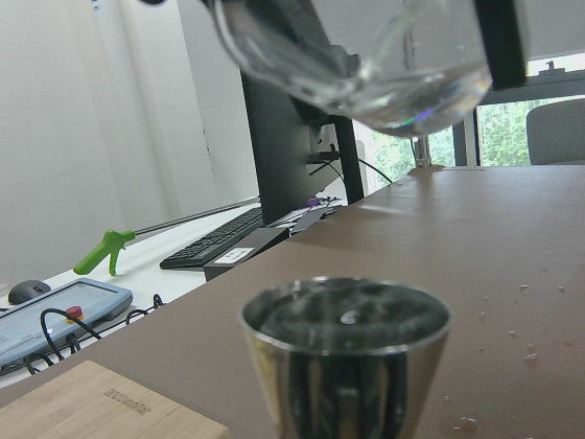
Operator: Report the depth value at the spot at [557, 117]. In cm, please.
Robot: Approx. 191.0 centimetres.
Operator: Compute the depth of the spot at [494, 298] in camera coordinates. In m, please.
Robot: Approx. 0.571 metres.
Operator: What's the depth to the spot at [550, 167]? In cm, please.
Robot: Approx. 110.1 centimetres.
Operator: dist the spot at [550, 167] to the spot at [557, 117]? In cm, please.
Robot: Approx. 97.6 centimetres.
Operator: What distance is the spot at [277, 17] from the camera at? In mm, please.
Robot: Approx. 101 millimetres.
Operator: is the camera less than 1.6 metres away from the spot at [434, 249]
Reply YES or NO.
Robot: YES.
